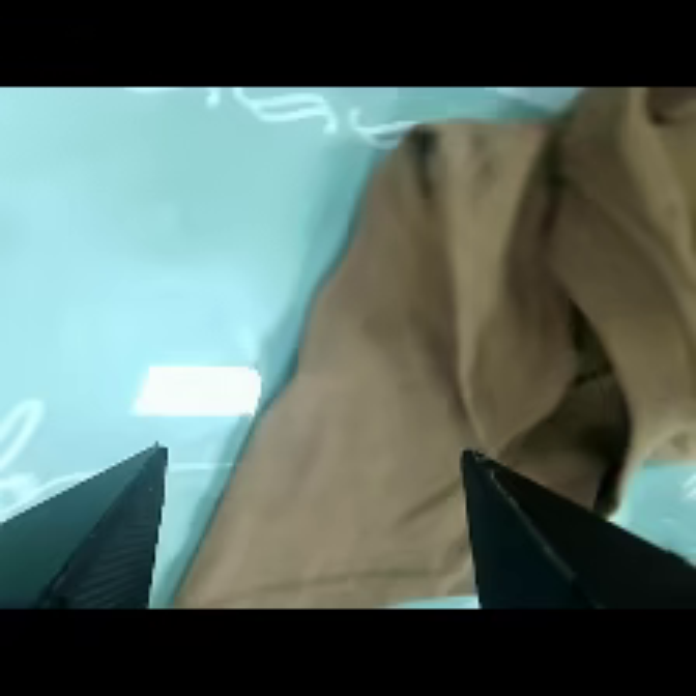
<question>In three-dimensional space, how far apart are point (268, 175) and point (318, 215)?</question>
<answer>roughly 2.1 cm</answer>
<question>Identify whichever of point (172, 408) and point (445, 380) lies farther from the camera.</question>
<answer>point (445, 380)</answer>
<question>What distance is point (318, 215) from the camera at?</question>
<answer>roughly 21.1 cm</answer>
<question>Find the distance between point (147, 256) and the camera.</question>
<answer>roughly 19.1 cm</answer>
<question>Tell which is farther away: point (268, 175) or point (178, 582).</question>
<answer>point (178, 582)</answer>
<question>So how far away from us is point (455, 234) in this picture?</question>
<answer>roughly 24.3 cm</answer>
